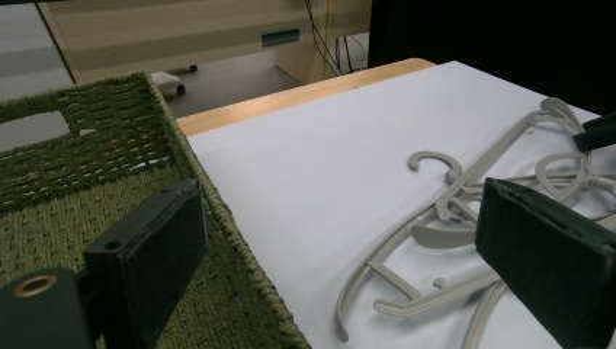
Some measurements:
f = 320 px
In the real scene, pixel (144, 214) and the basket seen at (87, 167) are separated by 13.2 inches, point to point.
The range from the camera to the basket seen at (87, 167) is 13.4 inches.
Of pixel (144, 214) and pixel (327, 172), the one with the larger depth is pixel (327, 172).
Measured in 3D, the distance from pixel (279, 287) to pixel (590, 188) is 15.2 inches.
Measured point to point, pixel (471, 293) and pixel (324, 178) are 7.6 inches apart.
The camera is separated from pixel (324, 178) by 15.0 inches.
